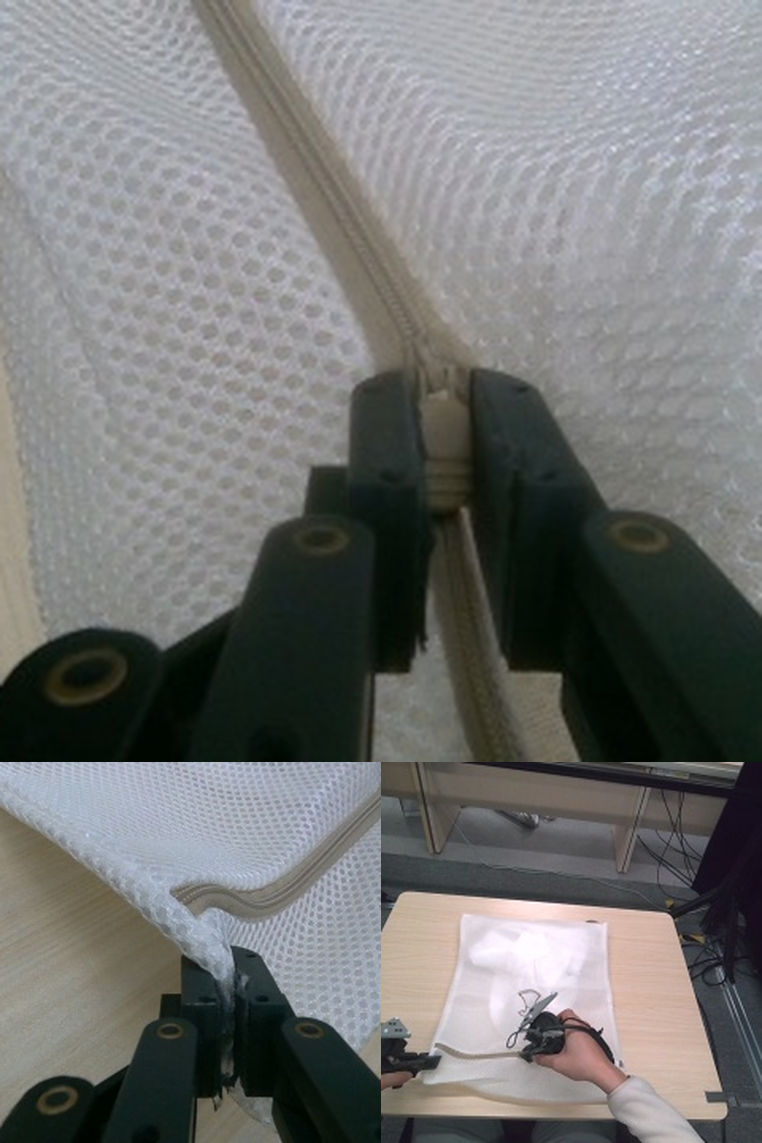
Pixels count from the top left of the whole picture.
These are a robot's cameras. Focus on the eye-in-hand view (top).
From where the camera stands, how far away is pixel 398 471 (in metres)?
0.076

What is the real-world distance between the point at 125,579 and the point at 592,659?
0.069m

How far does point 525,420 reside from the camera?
0.085 metres

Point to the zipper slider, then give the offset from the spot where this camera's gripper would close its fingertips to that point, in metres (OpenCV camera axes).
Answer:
[442,433], offset (0.000, 0.001, -0.019)

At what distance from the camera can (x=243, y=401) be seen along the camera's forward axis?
100 mm

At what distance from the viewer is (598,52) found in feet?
0.460

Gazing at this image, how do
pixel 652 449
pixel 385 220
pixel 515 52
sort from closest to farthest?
pixel 652 449, pixel 385 220, pixel 515 52

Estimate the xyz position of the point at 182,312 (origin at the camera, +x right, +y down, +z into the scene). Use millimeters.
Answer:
(-30, -10, 104)

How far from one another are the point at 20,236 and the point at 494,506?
0.094 meters

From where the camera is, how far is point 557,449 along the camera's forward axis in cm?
7.9

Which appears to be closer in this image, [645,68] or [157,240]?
[157,240]

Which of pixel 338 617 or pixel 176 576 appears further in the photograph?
pixel 176 576

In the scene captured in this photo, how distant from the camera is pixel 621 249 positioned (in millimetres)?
100

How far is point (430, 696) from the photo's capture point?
91 millimetres

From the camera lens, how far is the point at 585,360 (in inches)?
3.92

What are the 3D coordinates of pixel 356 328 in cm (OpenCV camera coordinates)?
(-0.4, -0.8, 10.0)

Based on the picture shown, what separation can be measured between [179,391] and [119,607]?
0.034 m

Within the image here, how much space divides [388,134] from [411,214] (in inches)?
0.70
